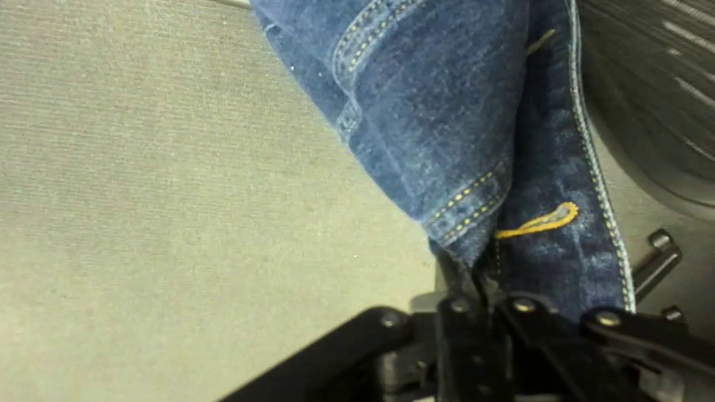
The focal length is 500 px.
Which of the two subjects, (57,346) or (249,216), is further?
(57,346)

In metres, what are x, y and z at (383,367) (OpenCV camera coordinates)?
(0.006, 0.040, 0.120)

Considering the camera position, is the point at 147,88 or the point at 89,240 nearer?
the point at 147,88

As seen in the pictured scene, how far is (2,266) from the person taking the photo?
1.458 meters

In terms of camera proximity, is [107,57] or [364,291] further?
[364,291]

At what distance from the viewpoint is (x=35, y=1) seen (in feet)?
3.511

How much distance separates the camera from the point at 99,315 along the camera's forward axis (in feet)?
5.061

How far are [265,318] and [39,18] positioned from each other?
3.116ft

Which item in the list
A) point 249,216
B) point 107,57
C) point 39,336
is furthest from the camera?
point 39,336

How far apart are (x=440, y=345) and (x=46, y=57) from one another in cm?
128.9

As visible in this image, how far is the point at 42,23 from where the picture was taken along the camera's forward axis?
1.093 m

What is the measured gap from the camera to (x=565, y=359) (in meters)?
0.096

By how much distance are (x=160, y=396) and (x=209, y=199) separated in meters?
0.878

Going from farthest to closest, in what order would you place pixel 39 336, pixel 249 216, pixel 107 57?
pixel 39 336 > pixel 249 216 > pixel 107 57

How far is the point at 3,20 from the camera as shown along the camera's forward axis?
1.099 meters

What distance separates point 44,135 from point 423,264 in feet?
3.316

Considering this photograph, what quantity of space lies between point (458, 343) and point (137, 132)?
1.248m

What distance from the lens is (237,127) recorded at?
46.88 inches

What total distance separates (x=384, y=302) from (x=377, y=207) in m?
0.343

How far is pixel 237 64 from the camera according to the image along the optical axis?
110.9 cm

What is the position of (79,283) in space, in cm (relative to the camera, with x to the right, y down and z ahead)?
(-81.0, 24.1, 147.5)

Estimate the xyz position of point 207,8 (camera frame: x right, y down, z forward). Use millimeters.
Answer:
(-306, -393, 1050)

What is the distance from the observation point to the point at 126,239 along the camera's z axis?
4.536 feet
